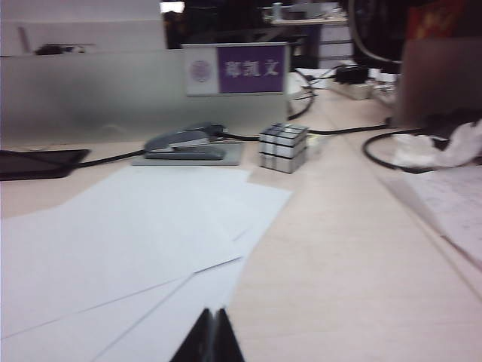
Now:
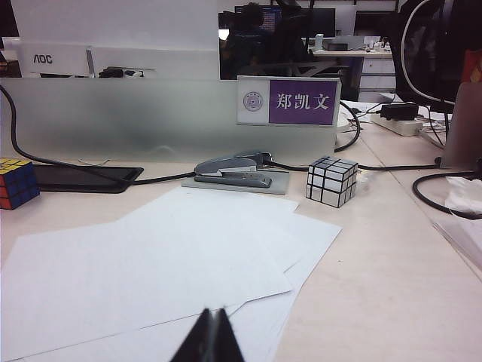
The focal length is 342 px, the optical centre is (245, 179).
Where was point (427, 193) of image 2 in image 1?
[376, 152]
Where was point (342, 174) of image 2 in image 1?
[292, 139]
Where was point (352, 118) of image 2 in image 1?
[306, 85]
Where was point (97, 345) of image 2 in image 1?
[38, 331]
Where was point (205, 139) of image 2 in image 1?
[154, 114]
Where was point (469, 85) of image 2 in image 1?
[414, 42]
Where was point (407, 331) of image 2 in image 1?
[351, 283]
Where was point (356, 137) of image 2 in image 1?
[310, 104]
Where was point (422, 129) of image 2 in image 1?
[374, 91]
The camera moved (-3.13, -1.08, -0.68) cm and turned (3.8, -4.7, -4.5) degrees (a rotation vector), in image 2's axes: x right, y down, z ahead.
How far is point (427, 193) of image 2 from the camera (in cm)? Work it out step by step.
In image 1: (376, 152)
Lens distortion: small
Without the rotation = (376, 152) rotated by (-3.8, 4.7, 4.5) degrees = (410, 186)
Shift in x = 410 − 427 = -17 px
Pixels from centre = 410 − 245 = 165 px
Depth = (focal length × move right − pixels from centre × move ahead) ÷ shift = (342 × (-3.13) − 165 × (-0.68)) ÷ (-17) = (-1070.46 − (-112.2)) ÷ (-17) = -958.26 ÷ (-17) = 56.4 cm
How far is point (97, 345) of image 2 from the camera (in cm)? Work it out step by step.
In image 1: (38, 331)
Lens distortion: small
Without the rotation = (38, 331) rotated by (-3.8, 4.7, 4.5) degrees = (57, 336)
Shift in x = 57 − 97 = -40 px
Pixels from centre = 57 − 245 = -188 px
Depth = (focal length × move right − pixels from centre × move ahead) ÷ shift = (342 × (-3.13) − (-188) × (-0.68)) ÷ (-40) = (-1070.46 − 127.84) ÷ (-40) = -1198.3 ÷ (-40) = 30.0 cm
